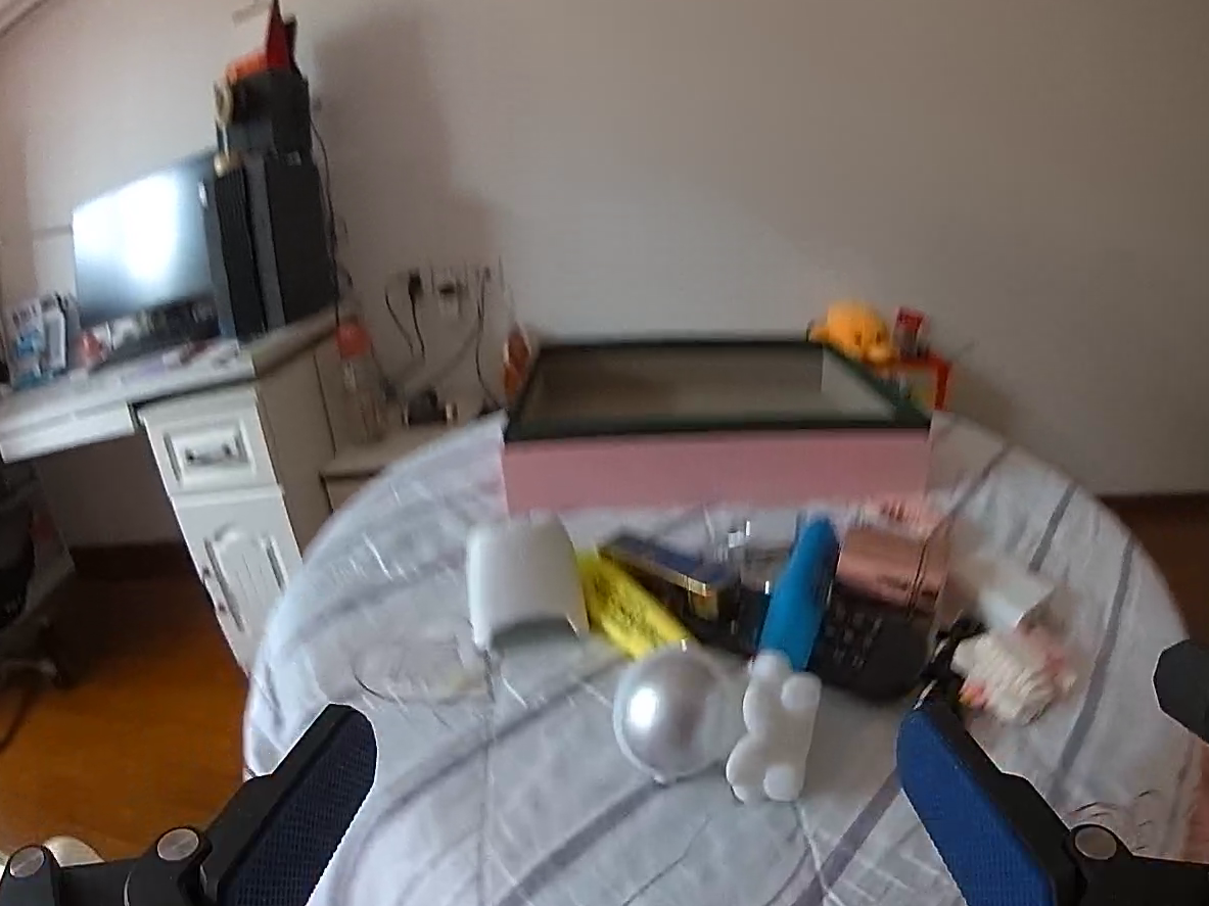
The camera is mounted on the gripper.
- Camera distance of the striped white cloth? Reply in plain English.
- Estimated at 173 millimeters.
- What's the distance from my viewpoint to the blue case? Reply in plain English.
- About 248 millimeters from the camera.
- Am I right that the white cup is wider than 38 millimeters?
- yes
- Give me the range from the camera to the silver ball. Reply in plain English.
- Approximately 201 millimeters.
- I need to know which of the open pink box and the white cup is farther from the camera. Reply in plain English.
- Probably the open pink box.
